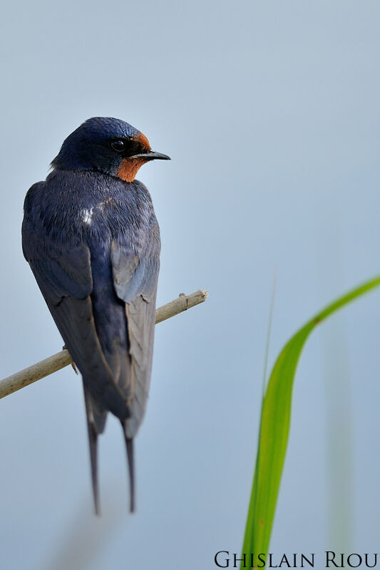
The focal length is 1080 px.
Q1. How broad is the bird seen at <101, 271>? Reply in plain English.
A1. Side to side, the width of the bird seen at <101, 271> is about 5.2 centimeters.

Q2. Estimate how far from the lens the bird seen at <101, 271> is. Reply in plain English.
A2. The bird seen at <101, 271> is at a depth of 44.3 centimeters.

